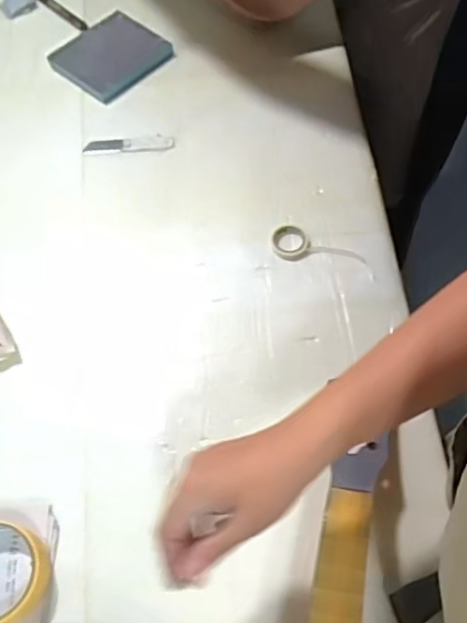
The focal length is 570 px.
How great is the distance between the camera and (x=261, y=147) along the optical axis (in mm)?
711

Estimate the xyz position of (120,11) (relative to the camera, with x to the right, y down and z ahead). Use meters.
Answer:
(-0.141, -0.378, 0.836)

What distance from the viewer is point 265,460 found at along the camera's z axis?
1.122ft

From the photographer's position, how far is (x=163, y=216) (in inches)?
25.95

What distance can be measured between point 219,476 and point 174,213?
388 mm

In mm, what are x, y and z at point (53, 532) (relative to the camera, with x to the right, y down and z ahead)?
(-156, 192, 488)

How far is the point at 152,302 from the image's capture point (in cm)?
60.8

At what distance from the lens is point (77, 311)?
1.982ft

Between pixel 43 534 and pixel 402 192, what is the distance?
877mm

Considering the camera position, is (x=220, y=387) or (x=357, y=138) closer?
(x=220, y=387)

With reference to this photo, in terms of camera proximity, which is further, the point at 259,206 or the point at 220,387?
the point at 259,206

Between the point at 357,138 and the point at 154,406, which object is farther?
the point at 357,138

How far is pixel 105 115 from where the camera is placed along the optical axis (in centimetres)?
74.6

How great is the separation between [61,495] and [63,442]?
5.1 cm

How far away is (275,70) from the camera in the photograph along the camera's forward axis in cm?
77.9

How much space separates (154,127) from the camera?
73.1 cm

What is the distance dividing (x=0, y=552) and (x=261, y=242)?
39.7 centimetres

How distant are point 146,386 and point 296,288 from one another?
0.606 ft

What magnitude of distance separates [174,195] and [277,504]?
430mm

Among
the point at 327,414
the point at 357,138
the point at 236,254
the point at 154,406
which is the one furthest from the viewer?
the point at 357,138

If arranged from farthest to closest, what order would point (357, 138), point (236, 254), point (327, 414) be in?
point (357, 138) → point (236, 254) → point (327, 414)

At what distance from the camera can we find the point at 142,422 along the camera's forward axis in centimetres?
54.1

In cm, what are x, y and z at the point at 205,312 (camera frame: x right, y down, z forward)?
(-2.7, 0.4, 60.0)
